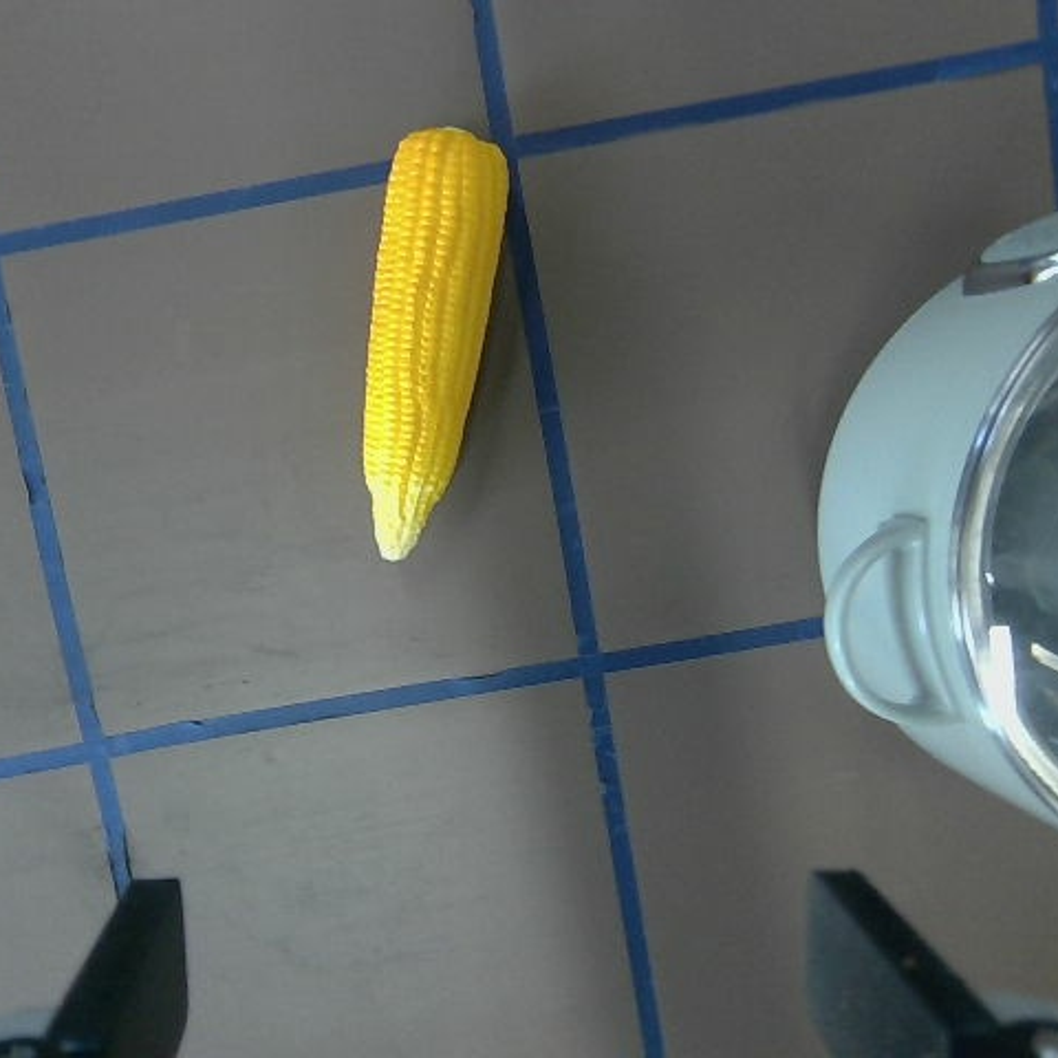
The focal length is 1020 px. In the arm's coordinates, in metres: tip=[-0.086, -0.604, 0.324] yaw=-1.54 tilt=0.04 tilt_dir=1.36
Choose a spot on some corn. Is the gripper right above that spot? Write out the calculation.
Corn: pixel (448, 186)
Where the gripper would land: (458, 589)
Error right in the picture ~ -0.003 m
Error up in the picture ~ 0.172 m
Picture right, in the arm's axes = (cos(yaw), sin(yaw)) = (cos(-1.54), sin(-1.54)) = (0.031, -1.000)
Picture up, in the arm's axes = (-sin(yaw), cos(yaw)) = (1.000, 0.031)
Move = error right * picture right + error up * picture up = -0.003 * (0.031, -1.000) + 0.172 * (1.000, 0.031) = (0.172, 0.008) m
New position = tip + move = (-0.086, -0.604) + (0.172, 0.008) = (0.086, -0.596) m
Length of the move = sqrt(0.172**2 + 0.008**2) = 0.172 m
Lined up (within 0.02 m)? 0.172 >= 0.02, so no
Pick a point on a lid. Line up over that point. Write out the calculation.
Lid: pixel (1030, 571)
Where the gripper would land: (458, 589)
Error right in the picture ~ 0.232 m
Error up in the picture ~ 0.014 m
Picture right, in the arm's axes = (cos(yaw), sin(yaw)) = (cos(-1.54), sin(-1.54)) = (0.031, -1.000)
Picture up, in the arm's axes = (-sin(yaw), cos(yaw)) = (1.000, 0.031)
Move = error right * picture right + error up * picture up = 0.232 * (0.031, -1.000) + 0.014 * (1.000, 0.031) = (0.021, -0.232) m
New position = tip + move = (-0.086, -0.604) + (0.021, -0.232) = (-0.065, -0.836) m
Length of the move = sqrt(0.021**2 + (-0.232)**2) = 0.233 m
Lined up before the move (within 0.02 m)? 0.233 >= 0.02, so no
